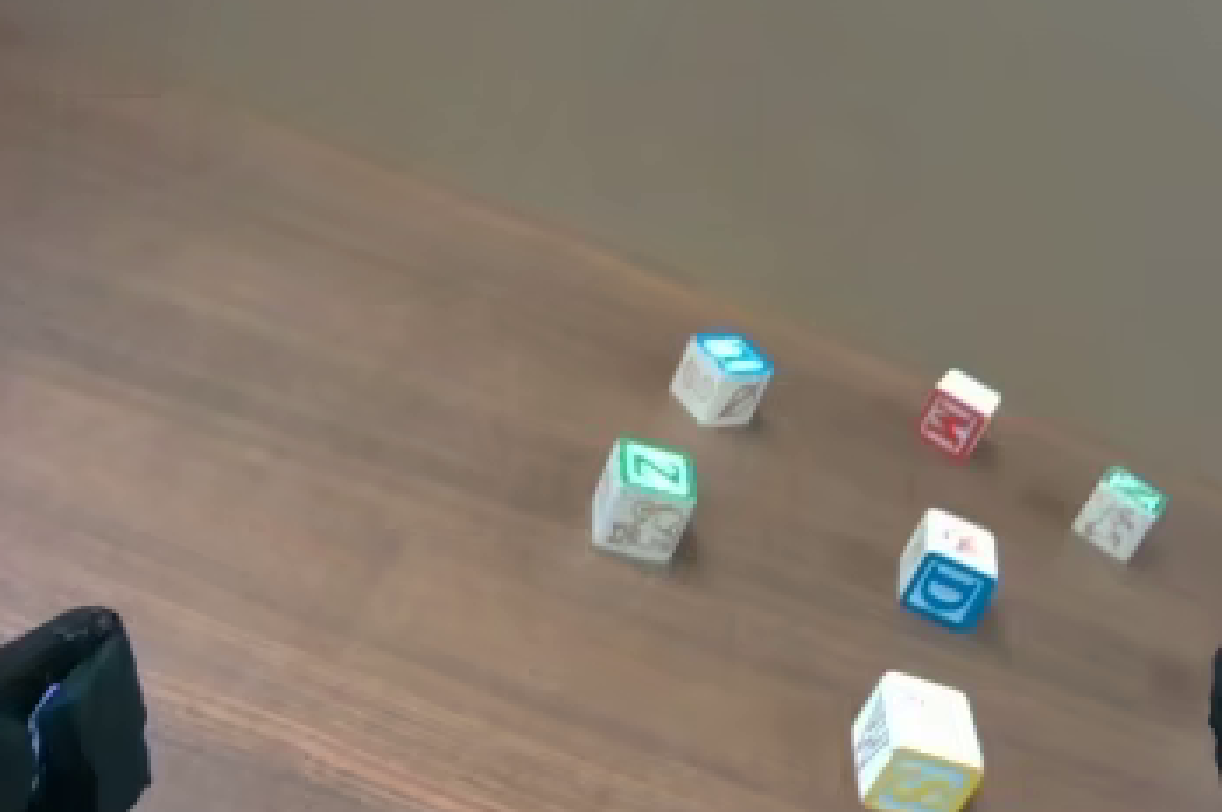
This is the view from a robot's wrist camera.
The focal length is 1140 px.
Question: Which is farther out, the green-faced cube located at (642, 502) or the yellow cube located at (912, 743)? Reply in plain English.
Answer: When the green-faced cube located at (642, 502) and the yellow cube located at (912, 743) are compared by camera distance, the farther is the green-faced cube.

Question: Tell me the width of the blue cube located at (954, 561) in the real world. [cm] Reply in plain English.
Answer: The blue cube located at (954, 561) is roughly 3.7 centimeters across.

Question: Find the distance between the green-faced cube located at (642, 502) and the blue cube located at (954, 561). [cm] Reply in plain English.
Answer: The green-faced cube located at (642, 502) and the blue cube located at (954, 561) sit about 12.7 centimeters from each other.

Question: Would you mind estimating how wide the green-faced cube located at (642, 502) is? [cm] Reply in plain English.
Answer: The breadth of the green-faced cube located at (642, 502) is about 3.5 centimeters.

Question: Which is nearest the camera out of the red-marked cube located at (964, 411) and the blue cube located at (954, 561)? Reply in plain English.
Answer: Of the two, the red-marked cube located at (964, 411) and the blue cube located at (954, 561), the one nearest the camera is the blue cube.

